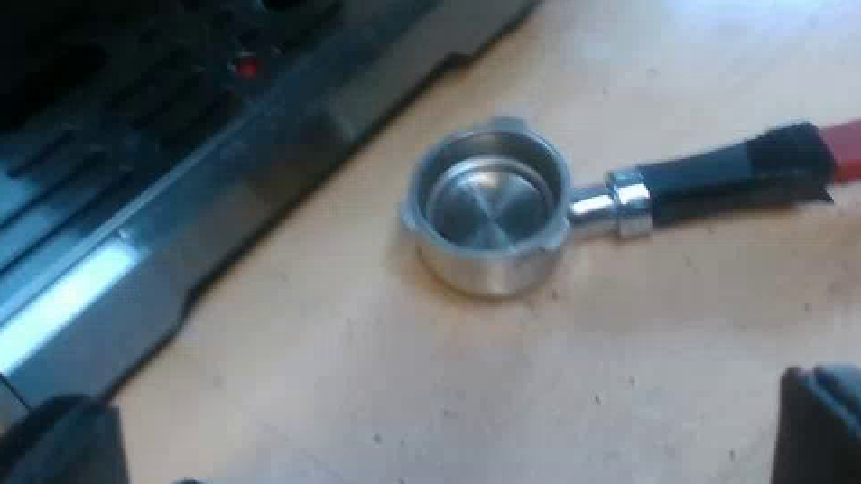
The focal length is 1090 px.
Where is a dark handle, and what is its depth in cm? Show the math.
Position in the image: (780, 168)
Edge pixels: (649, 199), (833, 158)
Apparent span = √((833 − 649)² + (199 − 158)²) = 189 px
True span ≈ 7.0 cm
Depth = focal length × true span ÷ apparent span = 1090 × 7.0 ÷ 189 = 40.4 cm
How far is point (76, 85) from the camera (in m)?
0.416
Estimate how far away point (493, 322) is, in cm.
40.7
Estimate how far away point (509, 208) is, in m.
0.407
